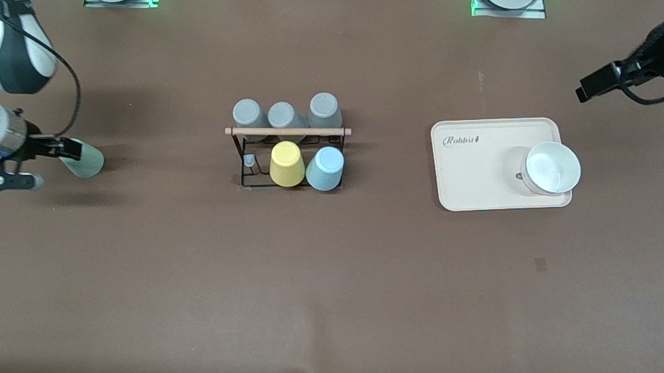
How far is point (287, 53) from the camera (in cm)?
122.0
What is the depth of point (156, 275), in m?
1.043
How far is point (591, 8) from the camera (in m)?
1.266
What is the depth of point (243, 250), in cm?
105.7
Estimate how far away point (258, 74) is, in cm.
120.4
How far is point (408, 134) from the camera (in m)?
1.146
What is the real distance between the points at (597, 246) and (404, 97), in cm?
54.7
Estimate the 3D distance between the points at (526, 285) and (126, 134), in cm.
97.4
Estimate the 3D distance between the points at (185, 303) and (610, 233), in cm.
95.3
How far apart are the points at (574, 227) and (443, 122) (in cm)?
37.3
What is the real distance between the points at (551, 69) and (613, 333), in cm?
62.9
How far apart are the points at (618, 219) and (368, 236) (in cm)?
56.7
